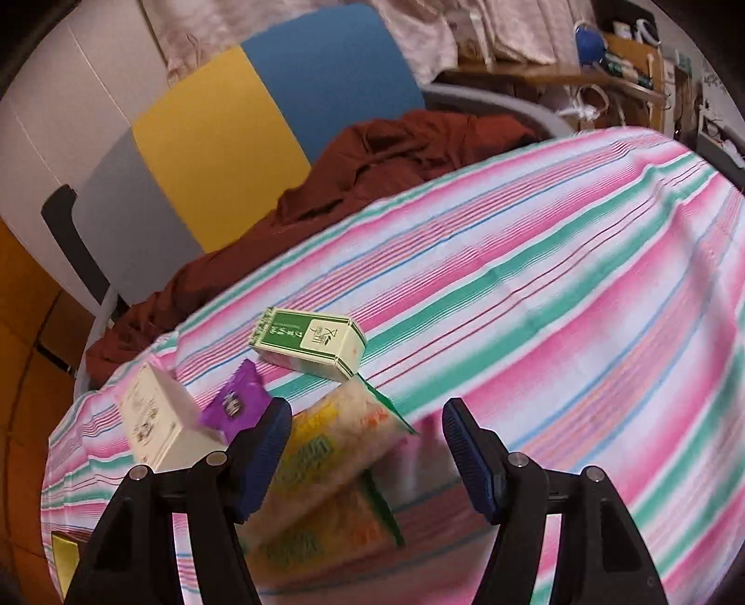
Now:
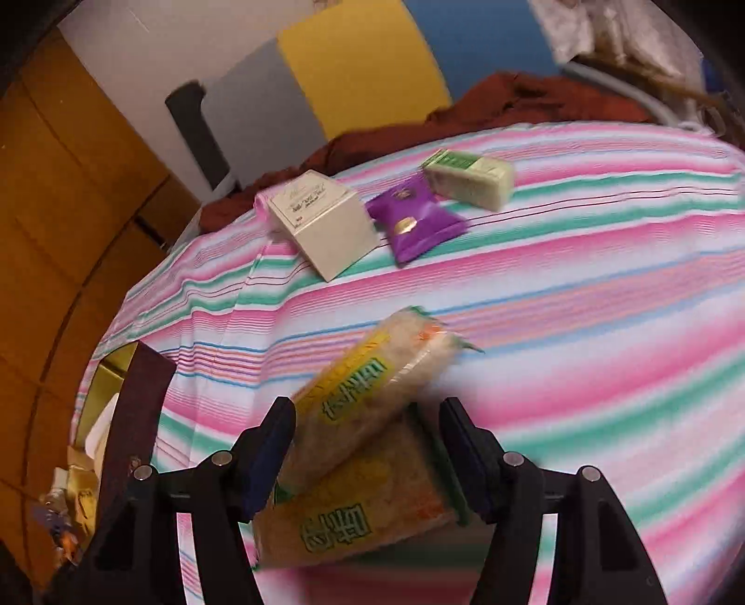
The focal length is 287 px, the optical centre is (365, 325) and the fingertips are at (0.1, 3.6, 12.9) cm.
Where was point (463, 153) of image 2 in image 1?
[294, 311]
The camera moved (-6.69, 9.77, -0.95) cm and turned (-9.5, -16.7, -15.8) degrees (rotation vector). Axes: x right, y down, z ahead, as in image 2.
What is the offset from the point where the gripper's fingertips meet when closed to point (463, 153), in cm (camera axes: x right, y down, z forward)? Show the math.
Match in image 1: (294, 311)
Lens distortion: too large to triangulate
Estimated depth ≈ 19.8 cm
Right of the camera ≈ 8.2 cm
Down from the camera ≈ -14.3 cm
From the fingertips = (right, down, depth) − fingertips = (8.2, -14.3, 19.8) − (0.1, 3.6, 12.9) = (8.1, -17.9, 6.9) cm
If I closed now, would that point be between the fingertips? no
